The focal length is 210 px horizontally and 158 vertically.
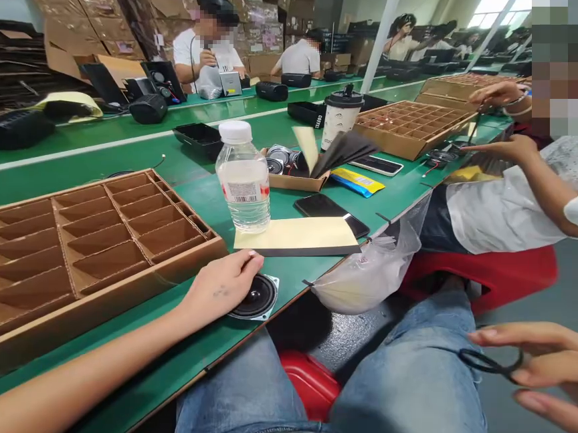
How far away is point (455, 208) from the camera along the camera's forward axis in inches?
25.31

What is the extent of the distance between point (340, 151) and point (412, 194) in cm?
21.2

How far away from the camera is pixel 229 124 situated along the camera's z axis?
7.97 inches

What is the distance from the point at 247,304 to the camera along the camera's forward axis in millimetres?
257

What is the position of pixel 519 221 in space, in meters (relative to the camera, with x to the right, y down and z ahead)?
(0.595, 0.015, 0.559)

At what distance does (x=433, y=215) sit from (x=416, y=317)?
43.5 cm

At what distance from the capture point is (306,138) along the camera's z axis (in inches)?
16.70

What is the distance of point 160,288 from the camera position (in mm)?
267

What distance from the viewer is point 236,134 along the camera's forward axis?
205 mm

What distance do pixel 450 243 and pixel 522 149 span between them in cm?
35.9

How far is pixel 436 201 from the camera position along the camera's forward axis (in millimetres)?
691

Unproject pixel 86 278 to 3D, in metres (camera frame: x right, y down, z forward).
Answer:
(-0.250, 0.101, 0.252)

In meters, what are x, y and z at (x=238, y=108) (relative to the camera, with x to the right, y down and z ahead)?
(-0.333, -0.941, 1.311)

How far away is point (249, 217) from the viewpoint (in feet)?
1.010

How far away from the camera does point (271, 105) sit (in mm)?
1265

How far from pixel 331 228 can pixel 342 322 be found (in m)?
0.795
